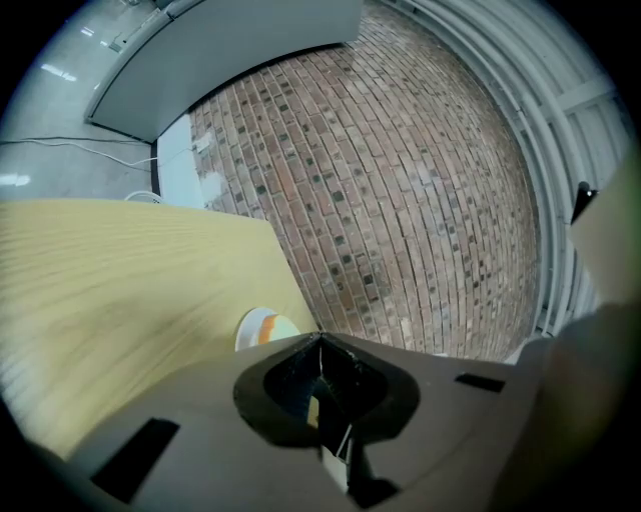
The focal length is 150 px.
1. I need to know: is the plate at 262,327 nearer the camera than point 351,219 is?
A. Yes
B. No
A
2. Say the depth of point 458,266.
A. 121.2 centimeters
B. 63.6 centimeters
B
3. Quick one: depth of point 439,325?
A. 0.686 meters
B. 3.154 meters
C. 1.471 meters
A
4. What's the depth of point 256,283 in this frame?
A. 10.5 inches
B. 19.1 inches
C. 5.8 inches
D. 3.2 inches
A
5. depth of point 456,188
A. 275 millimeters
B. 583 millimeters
B
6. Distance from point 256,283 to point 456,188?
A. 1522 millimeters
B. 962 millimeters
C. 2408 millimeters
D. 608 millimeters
B
